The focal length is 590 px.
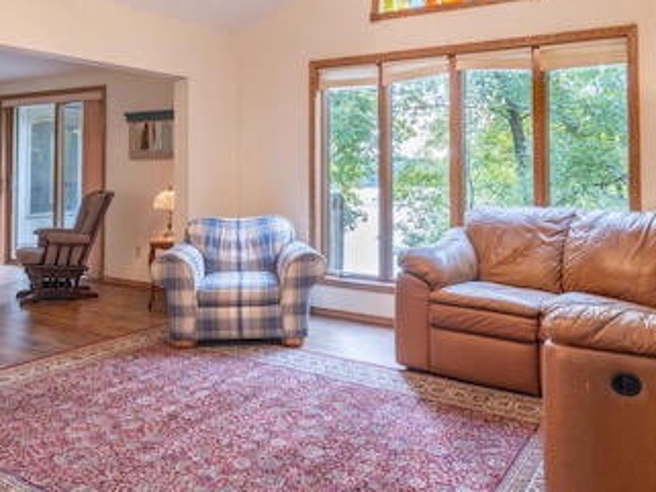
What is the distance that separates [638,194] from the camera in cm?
391

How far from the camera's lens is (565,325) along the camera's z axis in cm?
210

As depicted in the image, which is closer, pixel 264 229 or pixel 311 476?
pixel 311 476

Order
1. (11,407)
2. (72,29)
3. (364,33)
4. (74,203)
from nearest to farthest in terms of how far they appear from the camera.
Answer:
(11,407), (72,29), (364,33), (74,203)

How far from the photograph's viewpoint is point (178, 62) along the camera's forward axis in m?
4.86

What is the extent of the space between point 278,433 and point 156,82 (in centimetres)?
446

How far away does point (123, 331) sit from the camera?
456 cm

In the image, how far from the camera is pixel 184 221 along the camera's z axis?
5162 mm

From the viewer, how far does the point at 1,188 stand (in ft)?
24.8

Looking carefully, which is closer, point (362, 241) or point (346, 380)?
point (346, 380)

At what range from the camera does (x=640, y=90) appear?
150 inches

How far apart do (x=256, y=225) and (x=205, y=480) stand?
248 centimetres

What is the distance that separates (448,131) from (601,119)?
1.07 metres

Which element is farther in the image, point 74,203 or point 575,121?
point 74,203

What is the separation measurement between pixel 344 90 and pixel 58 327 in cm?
297

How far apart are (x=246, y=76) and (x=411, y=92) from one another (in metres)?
1.67

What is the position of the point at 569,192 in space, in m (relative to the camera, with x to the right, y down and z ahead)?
(1.67, -0.39, 4.17)

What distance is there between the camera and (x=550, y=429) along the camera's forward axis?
2.19 m

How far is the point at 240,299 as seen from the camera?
4137 millimetres

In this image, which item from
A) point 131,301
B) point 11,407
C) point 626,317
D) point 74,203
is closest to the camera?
point 626,317

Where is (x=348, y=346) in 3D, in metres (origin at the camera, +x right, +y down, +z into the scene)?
(0.14, 0.66, 4.28)

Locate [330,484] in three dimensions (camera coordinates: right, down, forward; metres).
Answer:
(0.00, 0.88, 2.44)

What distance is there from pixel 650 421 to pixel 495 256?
2.00m
